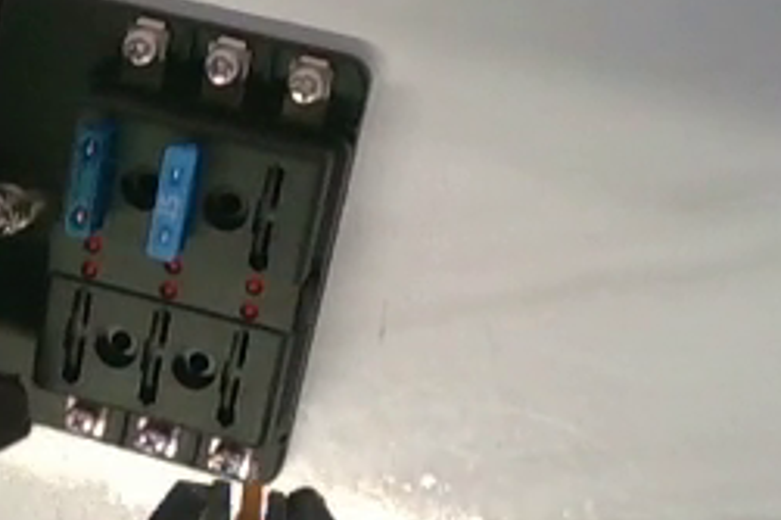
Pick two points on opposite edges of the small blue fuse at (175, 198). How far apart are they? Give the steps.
Actual size ≈ 1.9 cm
Opposite edges: (164, 258), (186, 145)
Size in pixels = √((186 - 164)² + (258 - 145)²) = 115 px
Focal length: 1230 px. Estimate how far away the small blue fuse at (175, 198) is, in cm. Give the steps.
Depth = focal length × actual size / size in pixels = 1230 × 1.9 / 115 = 20.3 cm
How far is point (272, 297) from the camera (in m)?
0.215
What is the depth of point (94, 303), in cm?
22.3
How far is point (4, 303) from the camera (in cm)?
24.5
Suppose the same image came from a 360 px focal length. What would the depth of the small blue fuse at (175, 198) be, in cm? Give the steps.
Depth = focal length × actual size / size in pixels = 360 × 1.9 / 115 = 5.9 cm
